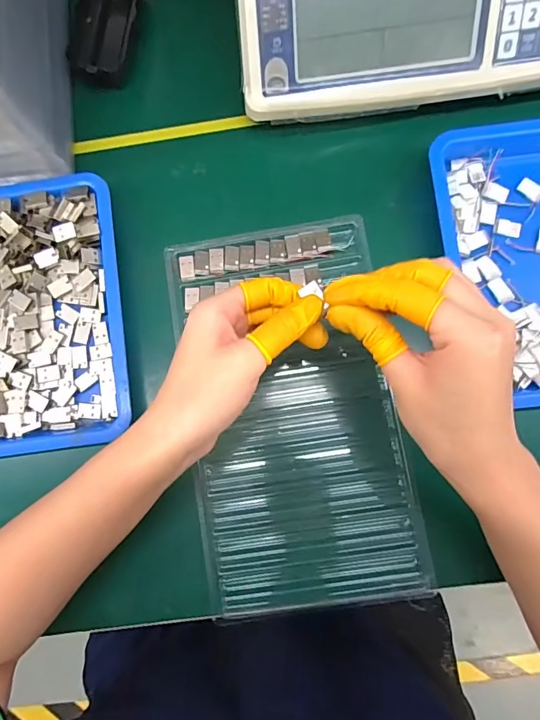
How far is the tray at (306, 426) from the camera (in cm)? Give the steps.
Endpoints: (267, 229), (330, 605)
True size ≈ 29.8 cm
Apparent size = √((330 - 267)² + (605 - 229)²) = 381 px
Focal length ≈ 440 px
Distance = focal length × true size / apparent size = 440 × 29.8 / 381 = 34.4 cm
